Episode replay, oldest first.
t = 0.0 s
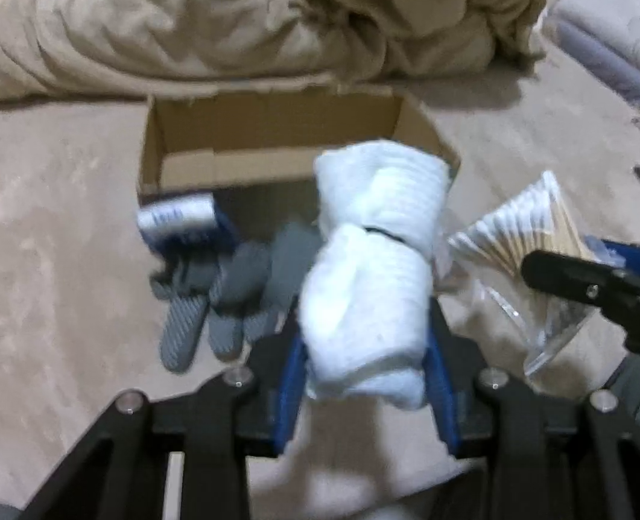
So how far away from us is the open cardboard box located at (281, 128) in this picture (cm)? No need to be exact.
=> 34 centimeters, roughly.
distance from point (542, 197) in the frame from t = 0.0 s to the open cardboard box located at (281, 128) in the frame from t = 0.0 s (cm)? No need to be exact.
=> Somewhere around 26 centimeters.
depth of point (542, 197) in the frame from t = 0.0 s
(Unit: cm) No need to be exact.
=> Around 16 centimeters.
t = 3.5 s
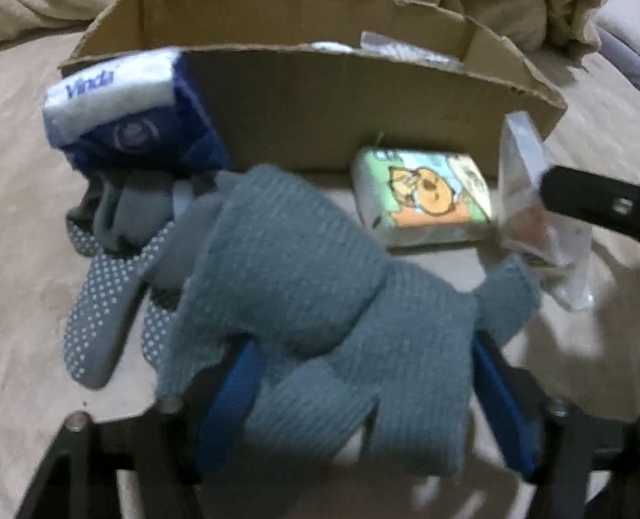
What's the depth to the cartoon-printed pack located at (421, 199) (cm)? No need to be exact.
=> Close to 14 centimeters.
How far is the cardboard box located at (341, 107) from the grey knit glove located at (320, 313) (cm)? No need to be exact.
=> About 9 centimeters apart.
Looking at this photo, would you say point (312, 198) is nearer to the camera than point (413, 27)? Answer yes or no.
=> Yes
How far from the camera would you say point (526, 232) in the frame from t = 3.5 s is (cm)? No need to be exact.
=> Roughly 14 centimeters.
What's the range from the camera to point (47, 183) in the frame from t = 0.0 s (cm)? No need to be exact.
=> Roughly 30 centimeters.
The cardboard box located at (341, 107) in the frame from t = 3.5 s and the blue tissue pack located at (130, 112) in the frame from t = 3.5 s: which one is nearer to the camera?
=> The nearer one is the blue tissue pack.
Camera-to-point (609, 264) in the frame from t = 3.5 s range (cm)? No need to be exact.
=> 17 centimeters, roughly.
